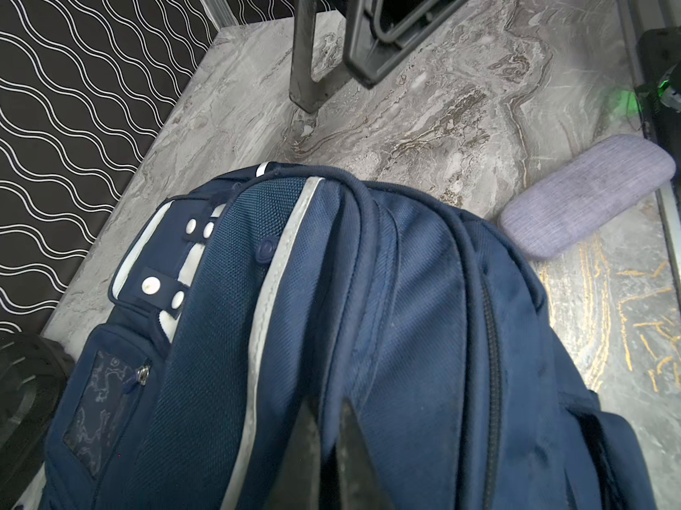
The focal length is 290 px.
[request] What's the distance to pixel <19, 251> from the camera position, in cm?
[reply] That's 39.3cm.
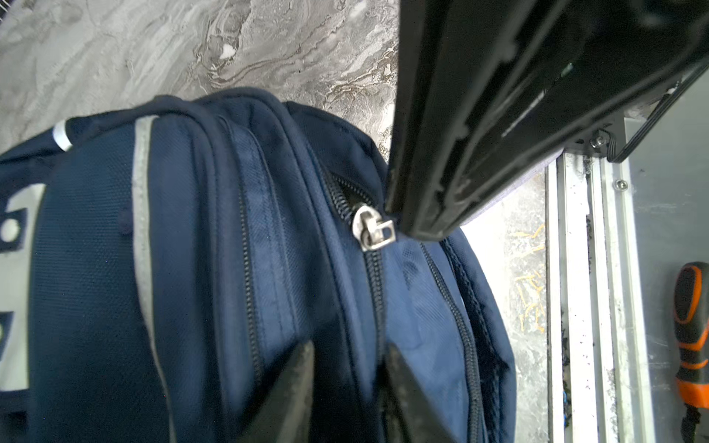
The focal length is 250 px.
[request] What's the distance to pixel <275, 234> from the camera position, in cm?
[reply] That's 8.6cm.
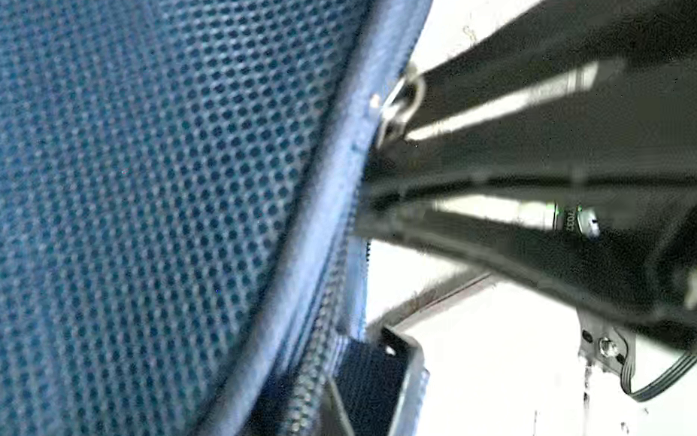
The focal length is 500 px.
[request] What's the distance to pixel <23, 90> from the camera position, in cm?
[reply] That's 7.3cm.
